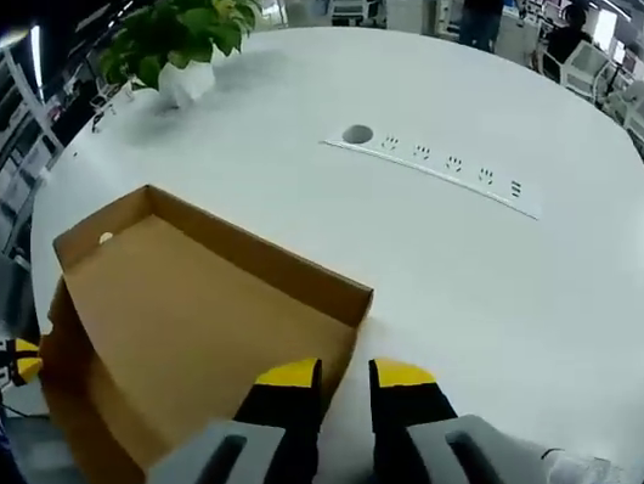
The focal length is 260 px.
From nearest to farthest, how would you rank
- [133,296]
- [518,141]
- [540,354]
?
[540,354] < [133,296] < [518,141]

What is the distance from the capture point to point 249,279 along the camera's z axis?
223 mm

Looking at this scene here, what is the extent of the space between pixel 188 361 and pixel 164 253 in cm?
12.6

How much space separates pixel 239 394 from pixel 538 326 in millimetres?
260

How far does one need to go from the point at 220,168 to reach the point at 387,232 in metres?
0.24

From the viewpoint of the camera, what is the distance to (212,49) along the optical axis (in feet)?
1.28

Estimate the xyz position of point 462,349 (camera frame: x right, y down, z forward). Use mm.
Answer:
(114, 88, 173)

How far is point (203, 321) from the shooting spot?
7.54 inches

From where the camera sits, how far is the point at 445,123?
1.013 ft

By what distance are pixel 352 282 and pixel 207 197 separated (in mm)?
230

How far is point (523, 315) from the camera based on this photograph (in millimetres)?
173

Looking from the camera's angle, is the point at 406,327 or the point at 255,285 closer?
the point at 406,327

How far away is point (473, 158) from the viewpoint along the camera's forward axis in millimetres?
269

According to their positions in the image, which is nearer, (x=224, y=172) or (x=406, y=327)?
(x=406, y=327)

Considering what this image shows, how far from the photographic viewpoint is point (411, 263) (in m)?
0.22

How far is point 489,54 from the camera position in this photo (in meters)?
0.46

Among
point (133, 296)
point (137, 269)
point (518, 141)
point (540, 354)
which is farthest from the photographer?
point (518, 141)

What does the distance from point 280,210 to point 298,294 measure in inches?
4.08

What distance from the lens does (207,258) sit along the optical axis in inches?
9.33

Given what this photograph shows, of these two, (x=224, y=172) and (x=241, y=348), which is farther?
(x=224, y=172)

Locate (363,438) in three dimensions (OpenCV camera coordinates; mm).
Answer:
(29, 152, 153)

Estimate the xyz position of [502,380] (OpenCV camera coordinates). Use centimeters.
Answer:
(14.9, 11.6, 15.1)

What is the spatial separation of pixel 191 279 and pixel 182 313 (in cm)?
3.6
